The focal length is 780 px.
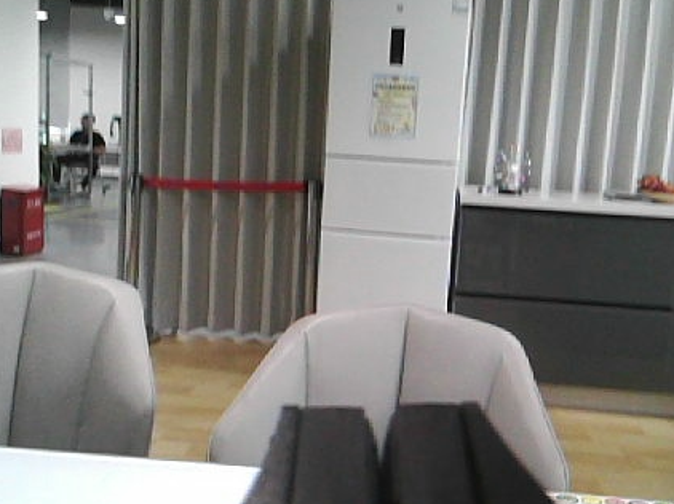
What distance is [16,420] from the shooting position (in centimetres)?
127.1

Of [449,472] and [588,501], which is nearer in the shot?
[449,472]

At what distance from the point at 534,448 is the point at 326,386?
29.5cm

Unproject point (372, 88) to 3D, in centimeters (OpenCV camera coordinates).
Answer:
(14.0, -63.6, 305.0)

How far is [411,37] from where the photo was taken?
2977 millimetres

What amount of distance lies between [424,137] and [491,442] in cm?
300.5

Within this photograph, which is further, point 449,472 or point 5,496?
point 5,496

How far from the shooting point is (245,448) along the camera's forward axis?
105.0cm

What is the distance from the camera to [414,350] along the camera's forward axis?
1.122 meters

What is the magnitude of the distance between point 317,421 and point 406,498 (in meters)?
0.020

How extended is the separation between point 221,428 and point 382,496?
39.04 inches

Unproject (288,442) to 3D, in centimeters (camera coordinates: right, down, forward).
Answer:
(-0.6, 2.5, 10.4)

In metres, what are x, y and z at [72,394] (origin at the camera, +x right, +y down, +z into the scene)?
(-0.406, 0.220, 1.236)

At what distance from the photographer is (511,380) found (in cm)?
106.0

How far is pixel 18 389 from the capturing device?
50.17 inches

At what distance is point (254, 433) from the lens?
1.061 metres

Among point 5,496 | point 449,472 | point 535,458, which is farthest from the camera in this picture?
point 535,458

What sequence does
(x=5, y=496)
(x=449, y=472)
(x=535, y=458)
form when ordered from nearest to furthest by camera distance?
(x=449, y=472)
(x=5, y=496)
(x=535, y=458)

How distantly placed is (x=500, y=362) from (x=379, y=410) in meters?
0.184

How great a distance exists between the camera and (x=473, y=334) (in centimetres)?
112.2

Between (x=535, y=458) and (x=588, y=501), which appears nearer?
(x=588, y=501)

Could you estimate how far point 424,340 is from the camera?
1124 mm

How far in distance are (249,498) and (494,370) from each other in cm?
101.7
